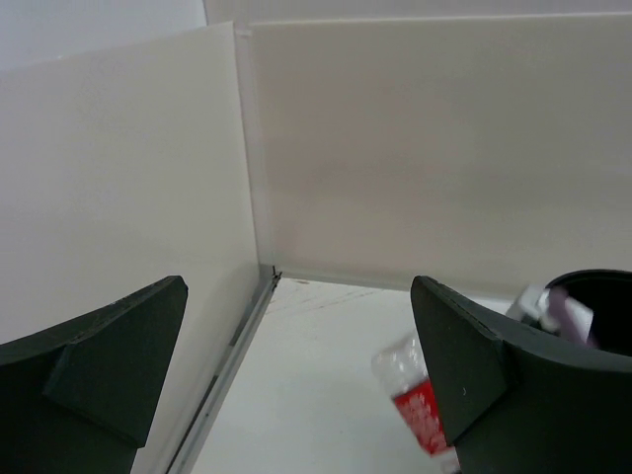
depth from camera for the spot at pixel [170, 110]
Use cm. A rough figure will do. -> 53 cm.
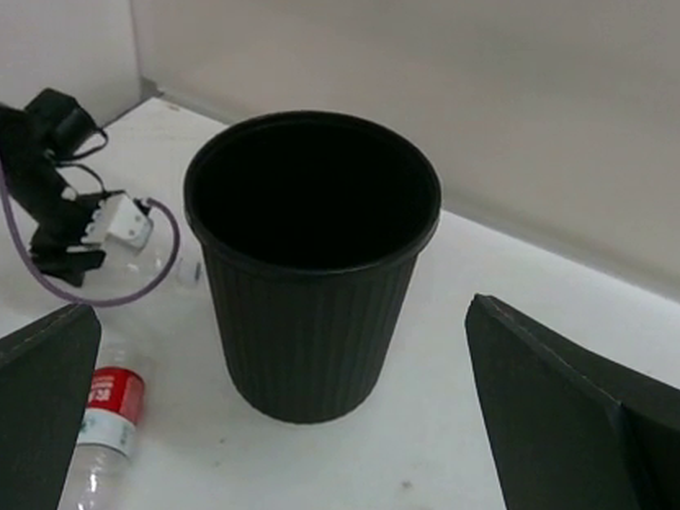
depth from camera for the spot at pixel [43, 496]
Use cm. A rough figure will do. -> 12 cm.
